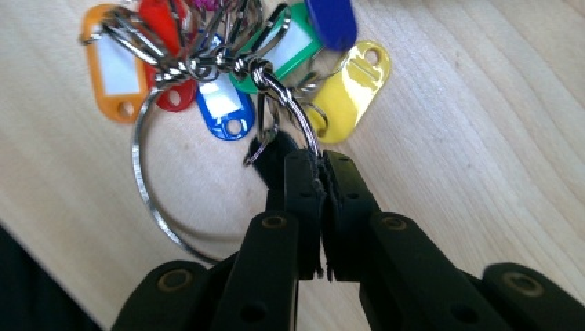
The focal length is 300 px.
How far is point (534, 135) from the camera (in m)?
0.139
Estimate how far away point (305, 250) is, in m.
0.080
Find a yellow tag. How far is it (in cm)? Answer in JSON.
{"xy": [349, 88], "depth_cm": 12.5}
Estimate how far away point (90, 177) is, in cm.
13.9
